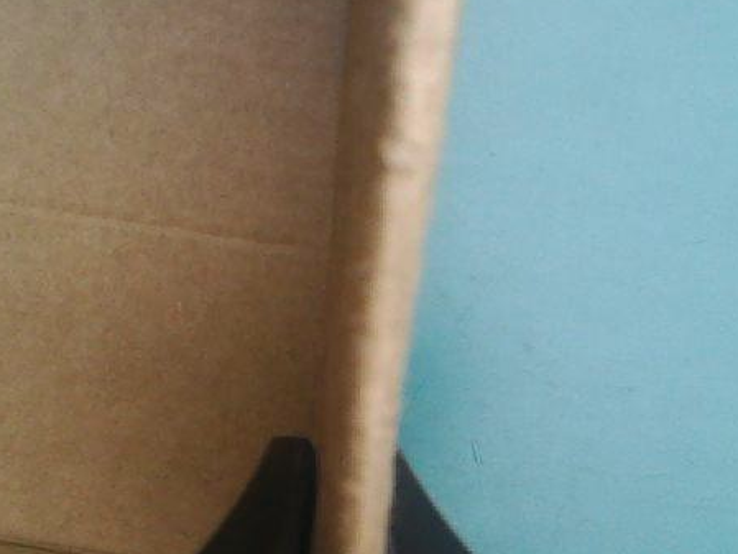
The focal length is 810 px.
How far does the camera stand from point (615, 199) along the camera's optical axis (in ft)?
0.844

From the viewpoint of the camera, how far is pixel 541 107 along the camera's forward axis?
0.841 ft

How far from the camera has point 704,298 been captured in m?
0.258

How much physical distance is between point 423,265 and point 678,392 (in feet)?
0.288

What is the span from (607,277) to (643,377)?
3.3 centimetres

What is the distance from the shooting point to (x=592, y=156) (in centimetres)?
25.7

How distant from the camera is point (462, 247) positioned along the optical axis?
10.08 inches

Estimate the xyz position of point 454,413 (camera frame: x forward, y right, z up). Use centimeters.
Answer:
(25.6, 2.7, -4.3)

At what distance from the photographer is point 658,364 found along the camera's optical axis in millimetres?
258

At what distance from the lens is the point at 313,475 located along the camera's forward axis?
0.104m

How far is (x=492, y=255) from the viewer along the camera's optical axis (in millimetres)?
256

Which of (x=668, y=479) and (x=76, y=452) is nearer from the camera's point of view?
(x=76, y=452)

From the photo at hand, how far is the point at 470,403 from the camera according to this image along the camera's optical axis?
0.840ft

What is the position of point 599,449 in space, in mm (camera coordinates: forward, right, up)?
(257, 71, -54)

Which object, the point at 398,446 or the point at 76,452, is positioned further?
the point at 398,446

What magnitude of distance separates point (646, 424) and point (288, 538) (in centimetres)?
19.4

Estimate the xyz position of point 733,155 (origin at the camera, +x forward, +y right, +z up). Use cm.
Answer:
(25.8, 11.1, 3.7)

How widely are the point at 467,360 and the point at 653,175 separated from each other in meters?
0.081

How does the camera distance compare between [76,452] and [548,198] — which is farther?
[548,198]

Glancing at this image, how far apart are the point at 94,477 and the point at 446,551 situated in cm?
11.2
